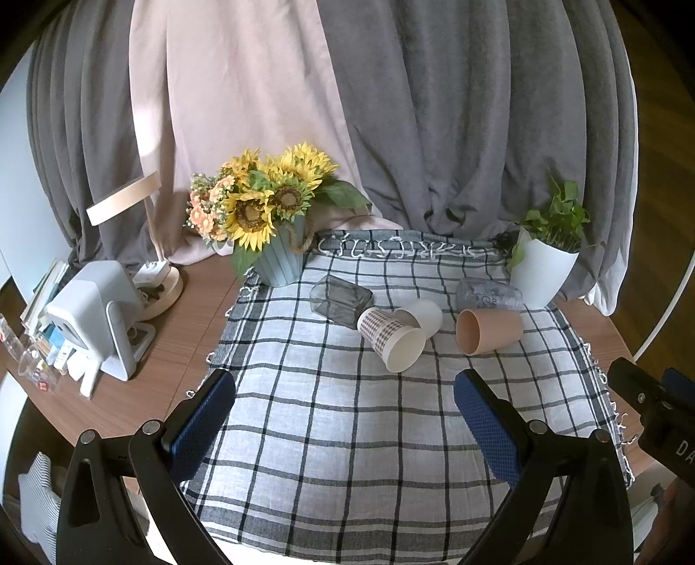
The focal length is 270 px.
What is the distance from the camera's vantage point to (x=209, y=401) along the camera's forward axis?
81 millimetres

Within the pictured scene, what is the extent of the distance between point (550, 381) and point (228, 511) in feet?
1.671

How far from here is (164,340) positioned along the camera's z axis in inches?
17.21

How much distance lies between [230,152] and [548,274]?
68.3cm

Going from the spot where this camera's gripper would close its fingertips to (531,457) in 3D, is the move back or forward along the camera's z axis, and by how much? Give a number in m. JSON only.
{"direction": "back", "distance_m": 0.080}

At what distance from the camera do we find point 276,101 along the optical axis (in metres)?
0.420

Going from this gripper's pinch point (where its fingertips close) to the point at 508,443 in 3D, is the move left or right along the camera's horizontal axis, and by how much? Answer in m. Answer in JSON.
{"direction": "right", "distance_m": 0.050}

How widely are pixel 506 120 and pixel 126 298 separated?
0.762m

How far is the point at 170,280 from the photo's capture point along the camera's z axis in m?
0.533

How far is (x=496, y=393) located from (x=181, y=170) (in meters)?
0.833

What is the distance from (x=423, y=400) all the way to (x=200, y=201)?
1.456 feet

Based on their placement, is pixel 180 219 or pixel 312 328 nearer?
pixel 312 328

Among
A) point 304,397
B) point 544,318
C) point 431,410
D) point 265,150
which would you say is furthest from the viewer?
point 265,150

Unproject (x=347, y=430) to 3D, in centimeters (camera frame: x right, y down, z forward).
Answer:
(0.4, 17.5, 31.3)

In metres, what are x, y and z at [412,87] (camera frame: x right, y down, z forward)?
(0.128, -0.391, 0.379)

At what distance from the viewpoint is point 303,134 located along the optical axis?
463 mm

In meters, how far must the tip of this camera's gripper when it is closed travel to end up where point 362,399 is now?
0.245

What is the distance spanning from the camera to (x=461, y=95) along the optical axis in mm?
384

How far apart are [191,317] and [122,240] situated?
1.457 ft

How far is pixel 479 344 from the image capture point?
0.353 metres

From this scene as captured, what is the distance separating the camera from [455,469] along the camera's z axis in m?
0.257

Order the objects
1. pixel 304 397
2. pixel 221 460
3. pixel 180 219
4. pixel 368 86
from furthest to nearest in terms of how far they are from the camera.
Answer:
pixel 180 219
pixel 368 86
pixel 304 397
pixel 221 460

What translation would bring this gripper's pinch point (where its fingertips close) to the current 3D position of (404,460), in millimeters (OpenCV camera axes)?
(74, 169, 146)

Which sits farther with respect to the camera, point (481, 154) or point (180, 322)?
point (180, 322)

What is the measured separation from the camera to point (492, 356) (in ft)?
1.268

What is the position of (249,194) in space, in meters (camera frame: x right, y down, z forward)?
(-0.136, -0.143, 0.346)
